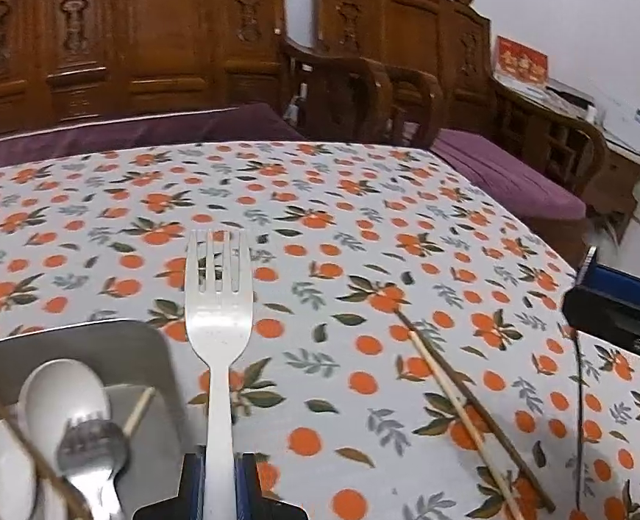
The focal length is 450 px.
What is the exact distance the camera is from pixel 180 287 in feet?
1.175

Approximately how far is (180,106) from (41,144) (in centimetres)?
40.8

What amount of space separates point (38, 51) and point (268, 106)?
668 millimetres

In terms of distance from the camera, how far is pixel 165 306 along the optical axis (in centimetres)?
33.5

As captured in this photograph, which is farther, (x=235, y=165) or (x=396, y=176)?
(x=396, y=176)

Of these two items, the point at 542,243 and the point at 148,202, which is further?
the point at 542,243

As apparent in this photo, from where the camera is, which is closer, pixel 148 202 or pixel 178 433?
pixel 178 433

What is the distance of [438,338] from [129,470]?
260mm

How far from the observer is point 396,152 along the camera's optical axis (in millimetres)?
775

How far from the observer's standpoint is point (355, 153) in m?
0.722

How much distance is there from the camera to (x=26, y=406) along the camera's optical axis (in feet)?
0.634

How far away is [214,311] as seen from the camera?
17.0cm

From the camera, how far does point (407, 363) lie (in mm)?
333

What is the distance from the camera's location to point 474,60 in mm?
1515

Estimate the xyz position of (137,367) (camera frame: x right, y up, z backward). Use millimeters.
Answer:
(-110, -64, -252)

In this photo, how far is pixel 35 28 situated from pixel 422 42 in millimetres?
1194

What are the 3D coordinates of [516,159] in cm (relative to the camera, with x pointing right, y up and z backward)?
(64.9, 35.0, -136.9)

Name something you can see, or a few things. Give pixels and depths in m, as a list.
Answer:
- small fork (93, 448): 0.198 m
- silver fork (219, 326): 0.164 m
- gray tray (148, 345): 0.242 m
- orange-print cloth (368, 238): 0.484 m
